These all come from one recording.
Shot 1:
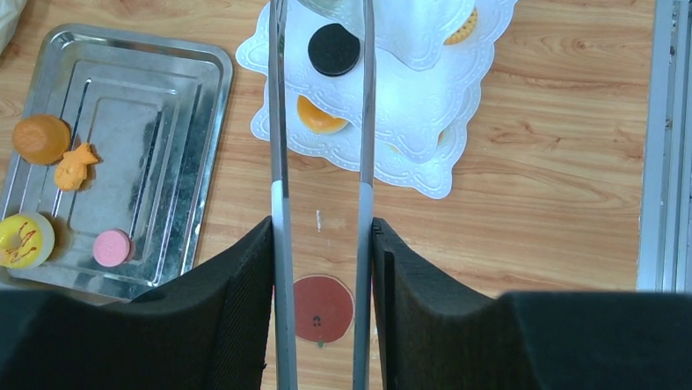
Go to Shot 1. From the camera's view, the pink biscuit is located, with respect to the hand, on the left.
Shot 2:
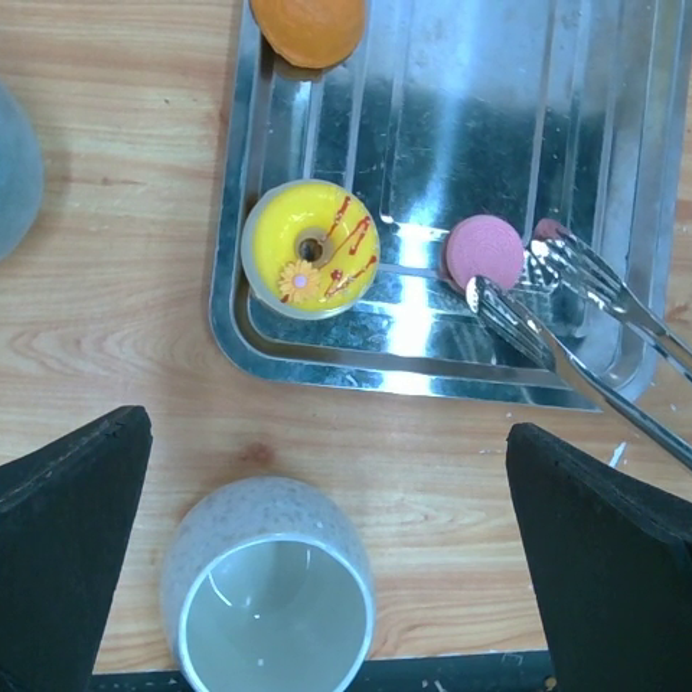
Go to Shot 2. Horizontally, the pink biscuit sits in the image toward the right.
